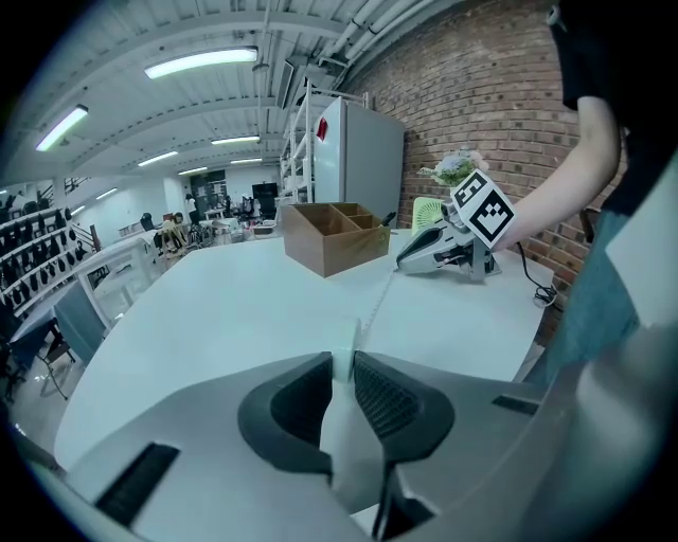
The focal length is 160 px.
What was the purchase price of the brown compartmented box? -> The photo cannot show that.
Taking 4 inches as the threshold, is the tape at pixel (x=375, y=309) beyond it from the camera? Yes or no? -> yes
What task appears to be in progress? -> Handling a white object with two grippers.
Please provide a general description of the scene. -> A white table stands in a large indoor workspace with a brick wall on one side and ceiling lights overhead. A brown compartmented box rests on the table, and a person in a dark top stands at the right near a second gripper bearing black-and-white square patterns. In the foreground, the jaws of a gripper hold a white object.
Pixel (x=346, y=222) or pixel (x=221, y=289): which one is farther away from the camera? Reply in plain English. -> The farther one is pixel (x=346, y=222).
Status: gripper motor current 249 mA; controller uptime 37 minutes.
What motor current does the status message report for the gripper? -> 249 mA
